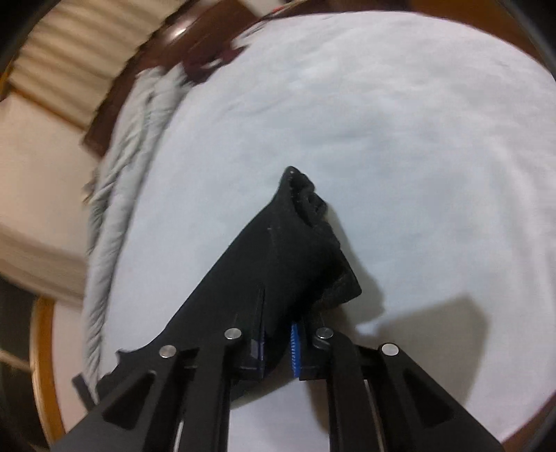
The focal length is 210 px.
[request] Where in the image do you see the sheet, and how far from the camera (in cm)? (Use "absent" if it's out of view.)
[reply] (382,122), 21cm
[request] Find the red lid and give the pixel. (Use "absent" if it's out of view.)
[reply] absent
